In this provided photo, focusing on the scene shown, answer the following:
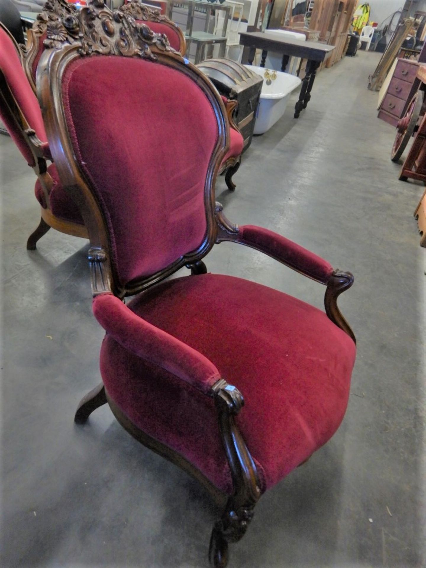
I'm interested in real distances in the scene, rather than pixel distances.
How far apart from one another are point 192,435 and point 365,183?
9.96ft

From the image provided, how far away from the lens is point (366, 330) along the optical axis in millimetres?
1698

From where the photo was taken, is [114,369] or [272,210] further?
[272,210]

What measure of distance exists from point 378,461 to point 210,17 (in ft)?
17.5

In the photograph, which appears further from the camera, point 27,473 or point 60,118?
point 27,473

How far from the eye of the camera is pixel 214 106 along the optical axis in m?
1.00

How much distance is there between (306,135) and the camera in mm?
4000

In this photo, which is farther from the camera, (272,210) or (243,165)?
(243,165)

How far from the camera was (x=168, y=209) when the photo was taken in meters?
0.91

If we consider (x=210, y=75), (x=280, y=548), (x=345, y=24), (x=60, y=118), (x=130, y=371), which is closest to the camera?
(x=60, y=118)

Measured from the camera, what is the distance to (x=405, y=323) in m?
1.77

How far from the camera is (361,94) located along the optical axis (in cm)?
626

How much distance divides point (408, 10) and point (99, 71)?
15.8m

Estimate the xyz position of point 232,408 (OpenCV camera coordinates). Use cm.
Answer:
(3, 20, 60)

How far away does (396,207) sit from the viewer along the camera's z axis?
2.87 meters

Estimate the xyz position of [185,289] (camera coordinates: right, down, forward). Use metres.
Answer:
(-0.08, 0.02, 1.01)

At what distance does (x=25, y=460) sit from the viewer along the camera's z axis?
3.44 feet

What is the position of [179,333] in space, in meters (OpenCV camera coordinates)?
(-0.08, 0.12, 0.86)

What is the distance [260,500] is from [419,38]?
36.9ft

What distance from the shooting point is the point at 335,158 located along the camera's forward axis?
3.58m

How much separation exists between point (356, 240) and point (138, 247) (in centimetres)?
188

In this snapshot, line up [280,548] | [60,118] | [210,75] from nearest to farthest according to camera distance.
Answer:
[60,118] → [280,548] → [210,75]

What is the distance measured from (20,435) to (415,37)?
9.80 meters
